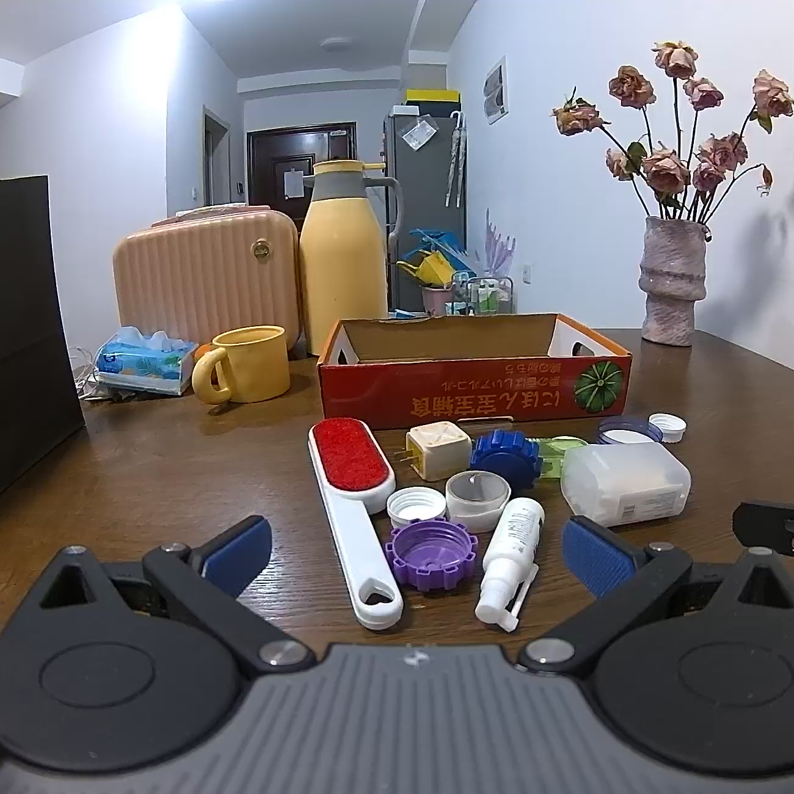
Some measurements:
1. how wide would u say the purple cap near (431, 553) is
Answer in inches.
Around 2.1 inches across.
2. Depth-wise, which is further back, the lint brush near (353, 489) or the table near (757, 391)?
It's the table.
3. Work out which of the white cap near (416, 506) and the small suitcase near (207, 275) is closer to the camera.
The white cap, by the look of it.
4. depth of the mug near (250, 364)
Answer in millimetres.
The mug near (250, 364) sits about 517 millimetres away.
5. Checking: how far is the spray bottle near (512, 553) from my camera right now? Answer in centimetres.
Depth: 24.4 centimetres.
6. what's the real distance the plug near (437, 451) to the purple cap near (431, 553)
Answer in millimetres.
Best guess: 103 millimetres.
